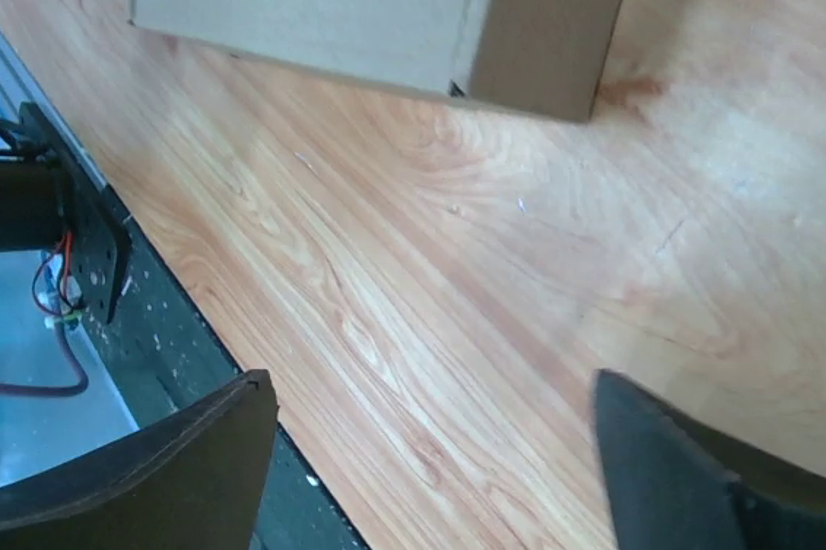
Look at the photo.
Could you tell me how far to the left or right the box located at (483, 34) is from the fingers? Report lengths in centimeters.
1.6 centimeters right.

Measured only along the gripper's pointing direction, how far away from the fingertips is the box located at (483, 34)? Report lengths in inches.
1.7 inches.

